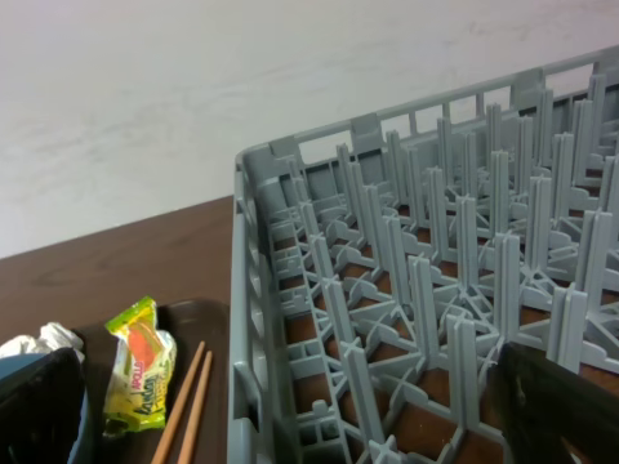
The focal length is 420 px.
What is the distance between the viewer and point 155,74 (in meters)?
0.52

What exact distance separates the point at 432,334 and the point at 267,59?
1.345 feet

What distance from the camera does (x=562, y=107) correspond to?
0.48 metres

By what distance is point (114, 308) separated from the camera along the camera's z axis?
0.43 m

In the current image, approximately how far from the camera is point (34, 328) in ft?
1.42

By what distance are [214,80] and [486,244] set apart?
385mm

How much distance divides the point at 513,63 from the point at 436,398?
501 mm

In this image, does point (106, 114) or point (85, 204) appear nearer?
point (106, 114)

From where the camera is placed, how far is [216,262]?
0.47 metres

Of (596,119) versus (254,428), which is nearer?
(254,428)

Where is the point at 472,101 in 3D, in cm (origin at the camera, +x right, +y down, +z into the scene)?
(18.6, -15.1, 49.3)

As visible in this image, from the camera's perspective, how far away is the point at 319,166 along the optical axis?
489 mm

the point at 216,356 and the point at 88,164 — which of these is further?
the point at 88,164

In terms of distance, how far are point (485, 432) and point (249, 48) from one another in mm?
482

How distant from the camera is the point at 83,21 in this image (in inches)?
18.96

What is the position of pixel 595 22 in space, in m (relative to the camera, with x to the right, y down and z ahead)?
(0.375, -0.276, 0.573)

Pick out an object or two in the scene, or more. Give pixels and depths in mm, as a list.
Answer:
- wrapper [138,375]: 332 mm

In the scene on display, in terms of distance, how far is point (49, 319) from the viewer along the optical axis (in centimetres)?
44.1
